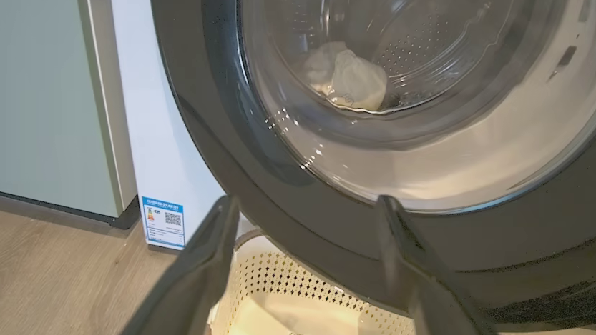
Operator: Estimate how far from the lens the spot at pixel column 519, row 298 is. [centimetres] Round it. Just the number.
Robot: 27
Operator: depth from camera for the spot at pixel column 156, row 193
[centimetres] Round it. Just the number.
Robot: 56
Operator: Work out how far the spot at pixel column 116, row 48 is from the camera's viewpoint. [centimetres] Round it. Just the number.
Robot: 43
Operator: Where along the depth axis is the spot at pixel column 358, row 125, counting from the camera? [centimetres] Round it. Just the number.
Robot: 45
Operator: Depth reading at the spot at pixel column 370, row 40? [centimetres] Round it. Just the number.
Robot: 39
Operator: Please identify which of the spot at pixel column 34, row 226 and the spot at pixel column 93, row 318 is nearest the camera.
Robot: spot at pixel column 93, row 318
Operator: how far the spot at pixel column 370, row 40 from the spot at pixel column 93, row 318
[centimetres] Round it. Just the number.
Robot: 59
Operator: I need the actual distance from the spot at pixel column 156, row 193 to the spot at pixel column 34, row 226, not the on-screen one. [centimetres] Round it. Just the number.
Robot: 33
